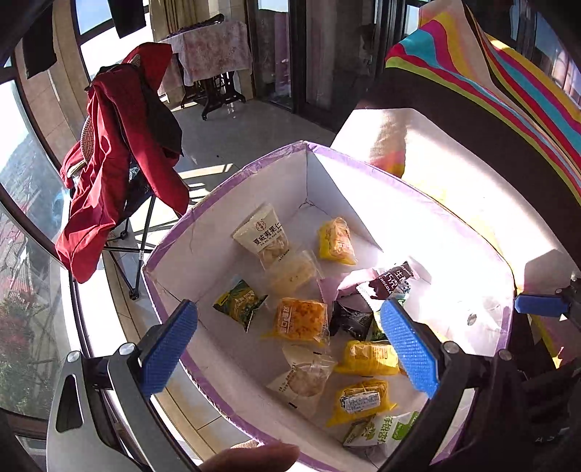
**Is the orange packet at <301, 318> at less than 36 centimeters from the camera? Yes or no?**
Yes

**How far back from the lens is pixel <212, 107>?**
147.4 centimeters from the camera.

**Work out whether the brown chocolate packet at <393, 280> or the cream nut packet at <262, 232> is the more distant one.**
The cream nut packet is the more distant one.

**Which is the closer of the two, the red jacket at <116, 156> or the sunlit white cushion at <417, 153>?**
I'd say the sunlit white cushion.

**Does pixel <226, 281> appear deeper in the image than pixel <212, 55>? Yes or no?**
No

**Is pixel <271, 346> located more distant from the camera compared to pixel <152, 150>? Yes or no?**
No

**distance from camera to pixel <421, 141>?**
19.3 centimeters.

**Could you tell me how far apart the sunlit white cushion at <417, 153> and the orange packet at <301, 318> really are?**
Roughly 22.7 centimeters in a straight line.

